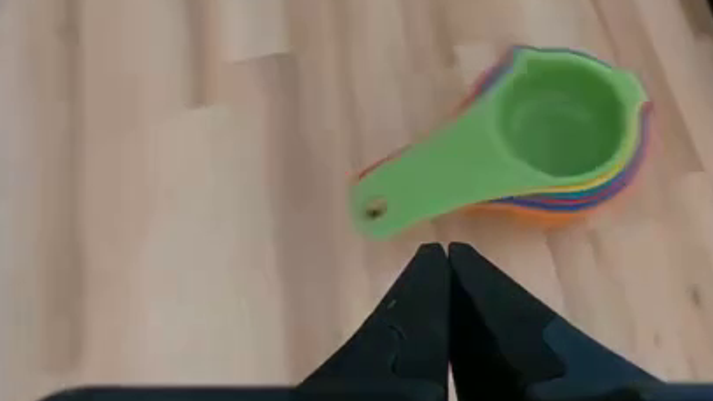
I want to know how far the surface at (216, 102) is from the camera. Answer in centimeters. around 34.4 centimeters
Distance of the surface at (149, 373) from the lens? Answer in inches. around 12.1 inches
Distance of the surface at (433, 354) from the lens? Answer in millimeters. around 65 millimeters
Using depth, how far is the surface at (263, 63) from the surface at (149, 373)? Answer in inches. around 7.3 inches
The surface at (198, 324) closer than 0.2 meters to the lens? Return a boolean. false
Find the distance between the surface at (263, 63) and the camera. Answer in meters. around 0.346 meters
